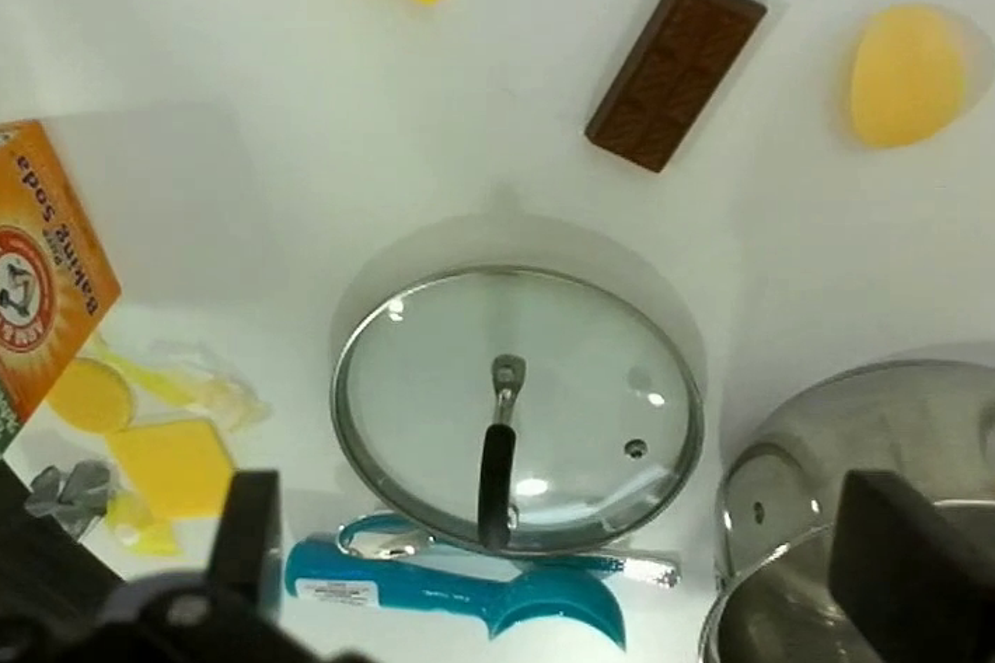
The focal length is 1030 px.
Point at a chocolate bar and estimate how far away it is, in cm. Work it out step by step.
Position in the image: (704, 21)
Edge pixels: (634, 48), (711, 93)
Span in pixels = √((711 - 634)² + (93 - 48)²) = 89 px
True span ≈ 3.2 cm
Distance = focal length · true span / span in pixels = 1030 · 3.2 / 89 = 37.0 cm
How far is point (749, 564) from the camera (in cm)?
38.3
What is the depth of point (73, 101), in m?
0.428
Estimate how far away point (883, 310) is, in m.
0.408
